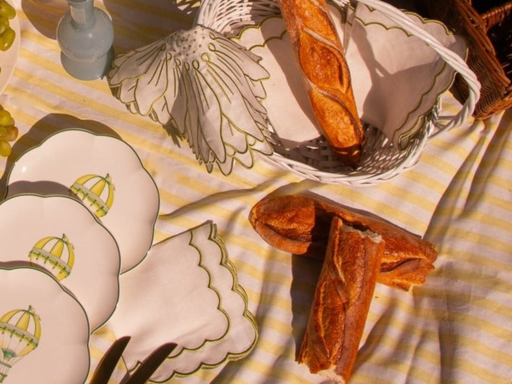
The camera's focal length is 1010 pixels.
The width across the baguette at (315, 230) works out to 0.08 m.
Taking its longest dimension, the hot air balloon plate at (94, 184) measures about 0.19 m.
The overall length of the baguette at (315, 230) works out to 0.26 m.
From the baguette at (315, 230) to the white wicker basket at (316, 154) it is 0.13 m.
